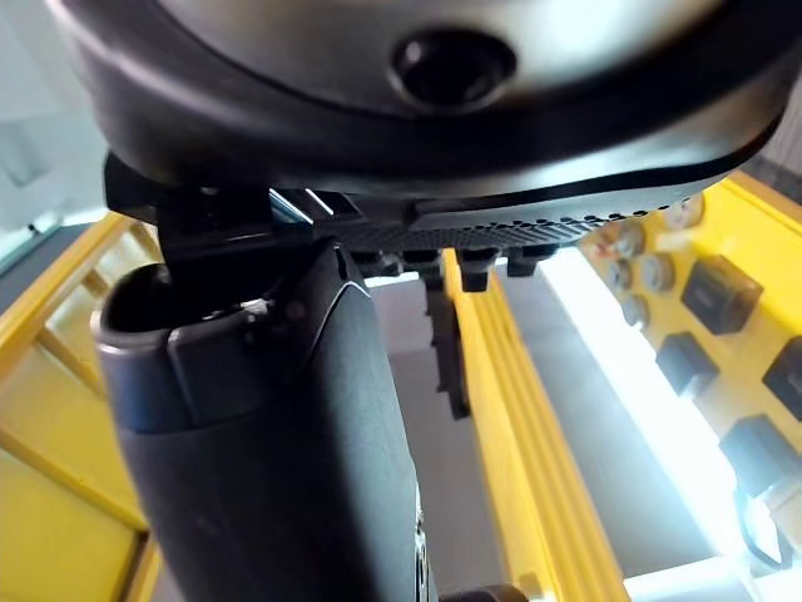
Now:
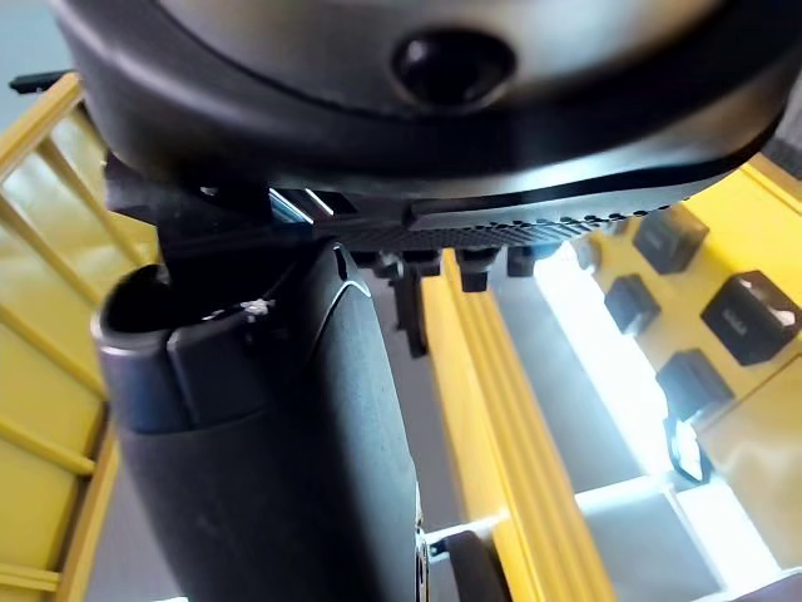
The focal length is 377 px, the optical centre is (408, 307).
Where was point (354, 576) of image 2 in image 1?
on the gripper
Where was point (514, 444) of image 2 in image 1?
[560, 527]
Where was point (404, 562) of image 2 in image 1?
on the gripper
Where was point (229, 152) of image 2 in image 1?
on the gripper
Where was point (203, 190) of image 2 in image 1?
on the gripper
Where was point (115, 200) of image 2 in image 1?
on the gripper
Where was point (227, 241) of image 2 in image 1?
on the gripper
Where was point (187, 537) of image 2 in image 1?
on the gripper
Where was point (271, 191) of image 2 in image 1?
on the gripper
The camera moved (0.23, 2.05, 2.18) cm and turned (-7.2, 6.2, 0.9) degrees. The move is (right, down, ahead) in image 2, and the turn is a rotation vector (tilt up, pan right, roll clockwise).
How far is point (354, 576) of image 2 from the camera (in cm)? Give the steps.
Match in image 1: it moves with the camera, so can't triangulate
Estimated depth ≈ 6.5 cm
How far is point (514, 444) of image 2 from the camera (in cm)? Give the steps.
Match in image 1: (560, 527)
Lens distortion: small
Corrected for the turn = (560, 527) rotated by (7.2, -6.2, -0.9) degrees = (510, 459)
Parallax in y = 459 - 444 = 15 px
Pixels from centre = 459 - 307 = 152 px
Depth = (focal length * move down - pixels from centre * move ahead) / parallax = (377 * 2.05 - 152 * 2.18) / 15 = (772.85 - 331.36) / 15 = 441.49 / 15 = 29.4 cm
